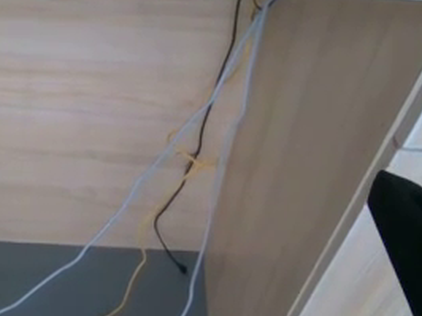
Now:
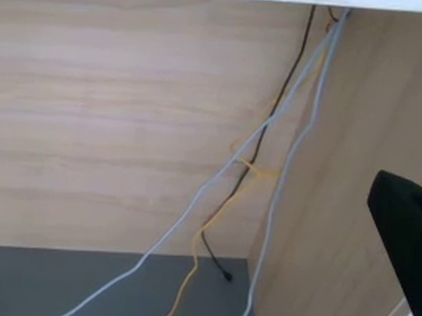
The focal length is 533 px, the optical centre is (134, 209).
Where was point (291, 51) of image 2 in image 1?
[223, 41]
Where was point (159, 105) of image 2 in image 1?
[98, 96]
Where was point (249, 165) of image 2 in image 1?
[191, 156]
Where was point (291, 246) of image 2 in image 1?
[231, 237]
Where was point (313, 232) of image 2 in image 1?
[246, 222]
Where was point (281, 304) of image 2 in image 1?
[224, 295]
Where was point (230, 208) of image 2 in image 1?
[180, 200]
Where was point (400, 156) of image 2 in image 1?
[306, 142]
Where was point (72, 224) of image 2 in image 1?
[25, 217]
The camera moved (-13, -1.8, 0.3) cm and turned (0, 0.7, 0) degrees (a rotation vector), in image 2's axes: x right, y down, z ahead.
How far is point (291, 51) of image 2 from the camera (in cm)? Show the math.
Match in image 1: (223, 41)
Lens distortion: small
With the camera's turn undone = (223, 41) rotated by (0, -0.7, 0) degrees = (216, 41)
Parallax in x = 216 − 291 = -75 px
Pixels from centre = 216 − 134 = 82 px
Depth = (focal length × move right − pixels from centre × move ahead) / parallax = (533 × (-13) − 82 × 0.3) / (-75) = (-6929 − 24.6) / (-75) = -6953.6 / (-75) = 92.7 cm
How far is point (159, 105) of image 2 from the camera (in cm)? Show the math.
Match in image 1: (98, 96)
Lens distortion: small
With the camera's turn undone = (98, 96) rotated by (0, -0.7, 0) degrees = (91, 96)
Parallax in x = 91 − 159 = -68 px
Pixels from centre = 91 − 134 = -43 px
Depth = (focal length × move right − pixels from centre × move ahead) / parallax = (533 × (-13) − (-43) × 0.3) / (-68) = (-6929 − (-12.9)) / (-68) = -6916.1 / (-68) = 101.7 cm
